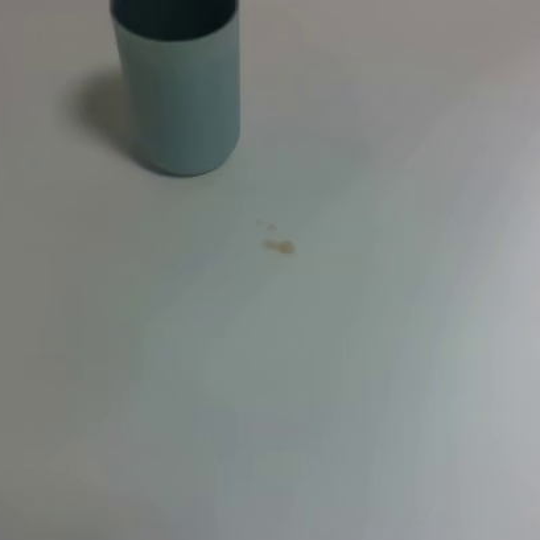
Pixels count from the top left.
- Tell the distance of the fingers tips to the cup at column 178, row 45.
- The gap is 34.2 centimeters.
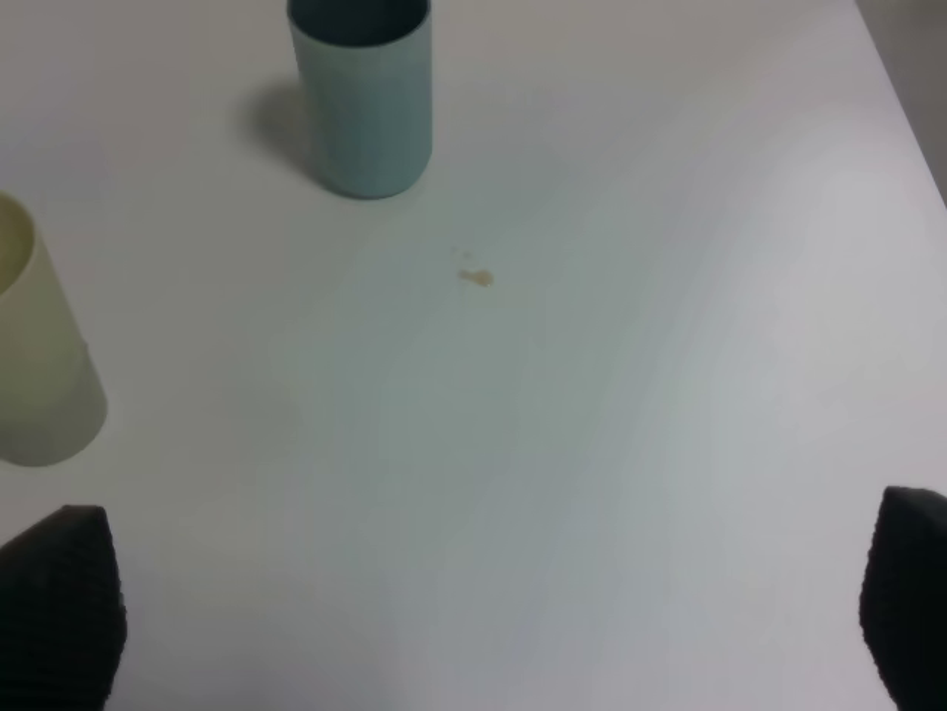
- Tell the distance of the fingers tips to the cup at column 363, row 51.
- The gap is 34.1 centimeters.
